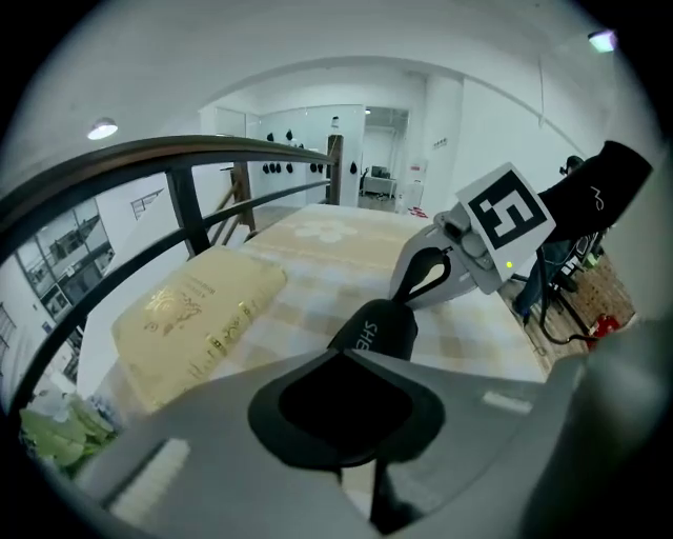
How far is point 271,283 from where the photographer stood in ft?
0.664

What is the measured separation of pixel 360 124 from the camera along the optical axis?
2.537m

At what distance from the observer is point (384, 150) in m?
3.978

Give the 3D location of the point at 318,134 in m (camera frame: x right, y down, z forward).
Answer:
(-0.420, -2.972, 2.772)

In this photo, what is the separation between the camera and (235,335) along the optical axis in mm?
146

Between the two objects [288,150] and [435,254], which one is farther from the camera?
[288,150]

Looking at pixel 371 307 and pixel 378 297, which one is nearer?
pixel 371 307

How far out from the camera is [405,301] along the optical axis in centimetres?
18.5

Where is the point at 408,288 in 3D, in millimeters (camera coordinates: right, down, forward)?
(93, 22, 198)

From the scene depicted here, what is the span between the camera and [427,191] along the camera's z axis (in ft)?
6.661

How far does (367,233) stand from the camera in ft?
1.477

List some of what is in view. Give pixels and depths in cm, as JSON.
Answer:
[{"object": "case", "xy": [378, 328], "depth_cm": 13.7}]

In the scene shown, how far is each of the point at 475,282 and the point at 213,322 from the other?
0.884 ft

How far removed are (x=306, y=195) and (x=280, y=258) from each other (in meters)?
3.743

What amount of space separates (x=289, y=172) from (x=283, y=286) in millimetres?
4048

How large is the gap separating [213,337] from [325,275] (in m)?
0.189

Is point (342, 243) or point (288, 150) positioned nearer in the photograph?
point (342, 243)

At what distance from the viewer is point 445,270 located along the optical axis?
160 millimetres
